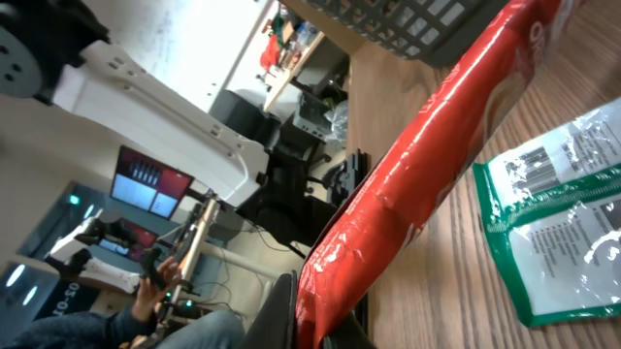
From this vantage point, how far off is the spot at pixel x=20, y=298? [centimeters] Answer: Approx. 283.5 centimeters
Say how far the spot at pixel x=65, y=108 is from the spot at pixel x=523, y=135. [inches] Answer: Approx. 15.7 inches
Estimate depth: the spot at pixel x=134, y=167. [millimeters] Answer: Approx. 1490 millimeters
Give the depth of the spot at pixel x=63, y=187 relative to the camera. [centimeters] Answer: Approx. 327.9 centimeters
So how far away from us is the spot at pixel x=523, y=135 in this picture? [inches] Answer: Approx. 10.9 inches
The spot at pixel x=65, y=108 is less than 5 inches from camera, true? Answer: No
